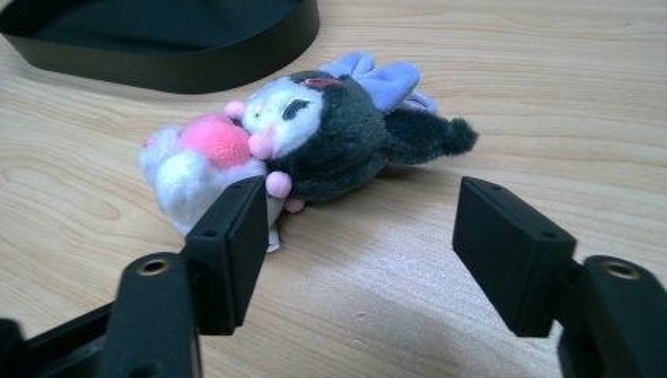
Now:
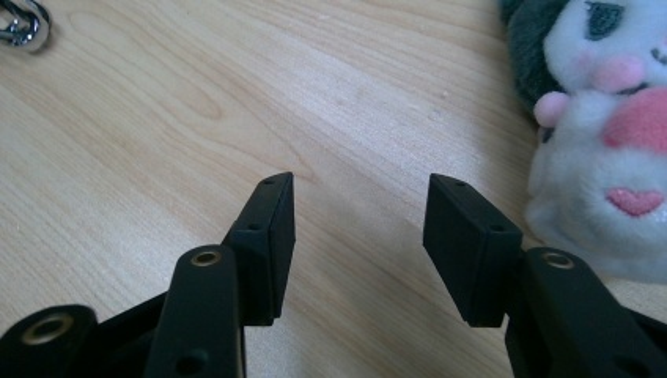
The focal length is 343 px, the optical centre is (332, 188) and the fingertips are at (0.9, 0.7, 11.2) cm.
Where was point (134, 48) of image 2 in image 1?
[54, 183]
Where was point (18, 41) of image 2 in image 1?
out of view
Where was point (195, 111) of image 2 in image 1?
[98, 216]
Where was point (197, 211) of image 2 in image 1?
[90, 292]
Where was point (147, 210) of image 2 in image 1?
[45, 301]
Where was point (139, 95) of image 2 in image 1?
[53, 215]
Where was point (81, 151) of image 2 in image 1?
out of view
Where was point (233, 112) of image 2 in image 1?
[129, 211]
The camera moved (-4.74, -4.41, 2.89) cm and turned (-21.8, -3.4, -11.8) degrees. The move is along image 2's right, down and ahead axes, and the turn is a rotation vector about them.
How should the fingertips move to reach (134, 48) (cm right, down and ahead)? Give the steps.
Same point in image 1: (54, 183)
Lens distortion: small
Corrected for the turn = (54, 183) rotated by (21.8, 3.4, 11.8) degrees = (78, -12)
Shift in y = -12 - 48 = -60 px
Pixels from centre = -12 - 188 = -200 px
Depth = (focal length · move down - pixels from centre · move ahead) / shift = (343 · (-4.41) - (-200) · 2.89) / (-60) = (-1512.63 - (-578)) / (-60) = -934.63 / (-60) = 15.6 cm
Right of the camera ≈ -9.2 cm
Down from the camera ≈ -6.4 cm
From the fingertips = (right, down, depth) - fingertips = (-9.2, -6.4, 15.6) - (0.9, 0.7, 11.2) = (-10.1, -7.1, 4.4) cm
If I closed now, would that point be between the fingertips? no
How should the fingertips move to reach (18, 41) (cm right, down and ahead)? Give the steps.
Same point in image 1: out of view, so can't triangulate
Estimated depth ≈ 15.3 cm
Right of the camera = (x - centre x) · depth / focal length = (18 - 332) · 15.3 / 343 = -14.0 cm
Down from the camera = (y - centre y) · depth / focal length = (41 - 188) · 15.3 / 343 = -6.6 cm
From the fingertips = (right, down, depth) - fingertips = (-14.0, -6.6, 15.3) - (0.9, 0.7, 11.2) = (-14.9, -7.3, 4.1) cm
If I closed now, would that point be between the fingertips? no
